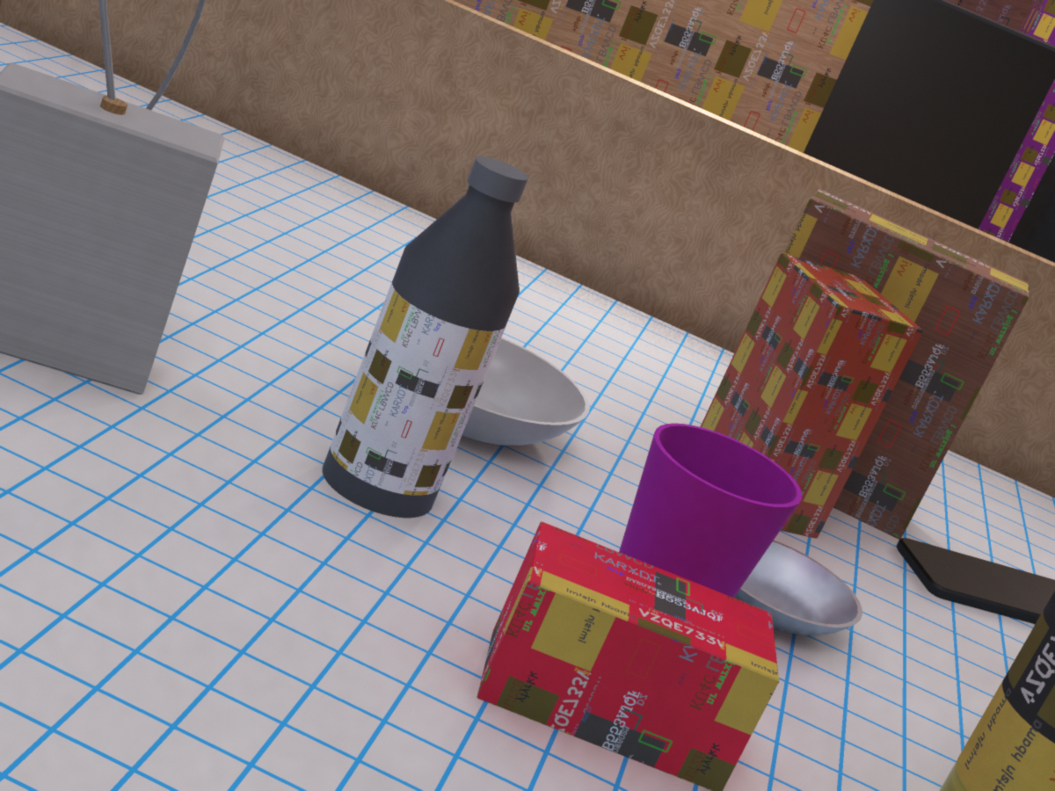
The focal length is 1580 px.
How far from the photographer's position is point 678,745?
0.738 meters

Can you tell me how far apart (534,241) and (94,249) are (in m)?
0.659

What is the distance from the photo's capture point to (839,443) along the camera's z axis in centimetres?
105.6

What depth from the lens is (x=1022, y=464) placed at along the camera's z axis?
142.1 cm

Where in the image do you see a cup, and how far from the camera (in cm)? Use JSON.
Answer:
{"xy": [703, 513], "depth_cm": 82.4}

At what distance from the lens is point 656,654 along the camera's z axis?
723 millimetres

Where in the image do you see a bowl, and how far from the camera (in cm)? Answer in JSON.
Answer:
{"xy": [800, 593], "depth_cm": 97.8}

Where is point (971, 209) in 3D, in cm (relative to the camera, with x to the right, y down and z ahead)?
(59.9, -25.1, 213.2)

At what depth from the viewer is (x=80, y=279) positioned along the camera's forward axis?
861 mm

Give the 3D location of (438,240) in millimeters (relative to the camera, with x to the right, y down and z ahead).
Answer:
(-47, -82, 833)

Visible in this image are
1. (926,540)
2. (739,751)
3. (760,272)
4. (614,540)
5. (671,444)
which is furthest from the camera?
(760,272)

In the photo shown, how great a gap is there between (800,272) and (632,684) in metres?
0.412

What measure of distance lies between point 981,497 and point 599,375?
1.144 feet

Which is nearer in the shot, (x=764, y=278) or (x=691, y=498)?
(x=691, y=498)

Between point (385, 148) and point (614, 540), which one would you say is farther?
point (385, 148)

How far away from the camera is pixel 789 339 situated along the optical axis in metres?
1.050

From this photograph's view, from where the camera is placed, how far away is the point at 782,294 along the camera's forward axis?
1069mm

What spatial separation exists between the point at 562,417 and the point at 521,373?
0.058 m

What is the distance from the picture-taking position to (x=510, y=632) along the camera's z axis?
0.727 meters
